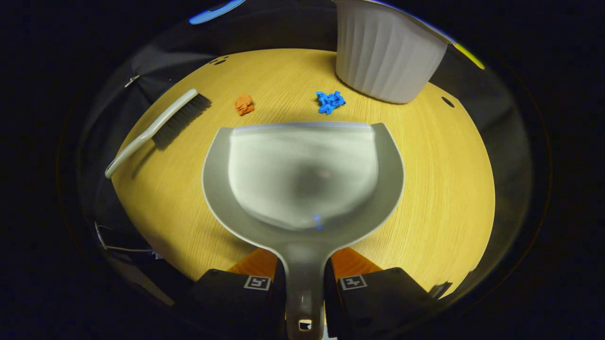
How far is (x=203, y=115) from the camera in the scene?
0.718 feet

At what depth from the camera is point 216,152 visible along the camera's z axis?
0.489 feet

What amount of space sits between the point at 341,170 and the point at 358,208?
5.1 cm

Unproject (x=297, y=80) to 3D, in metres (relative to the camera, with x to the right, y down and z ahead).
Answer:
(-0.013, -0.217, 0.252)

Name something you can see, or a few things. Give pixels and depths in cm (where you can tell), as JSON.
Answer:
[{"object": "table", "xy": [449, 179]}, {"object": "dustpan", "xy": [303, 174], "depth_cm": 16.5}]

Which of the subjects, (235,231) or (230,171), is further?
(230,171)

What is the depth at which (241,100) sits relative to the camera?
0.202 metres

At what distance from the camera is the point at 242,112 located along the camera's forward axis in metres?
0.205

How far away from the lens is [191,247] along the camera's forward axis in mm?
129

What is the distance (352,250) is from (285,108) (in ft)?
0.750

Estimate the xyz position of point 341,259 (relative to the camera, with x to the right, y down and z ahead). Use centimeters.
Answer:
(2.9, 7.4, 9.5)

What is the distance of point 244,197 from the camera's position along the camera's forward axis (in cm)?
15.7

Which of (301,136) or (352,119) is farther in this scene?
(352,119)

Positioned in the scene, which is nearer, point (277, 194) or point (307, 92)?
point (277, 194)

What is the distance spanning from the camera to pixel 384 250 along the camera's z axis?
12.9 centimetres

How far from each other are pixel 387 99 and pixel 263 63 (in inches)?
13.53

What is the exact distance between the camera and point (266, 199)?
0.157 m

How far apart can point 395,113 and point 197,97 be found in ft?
1.194
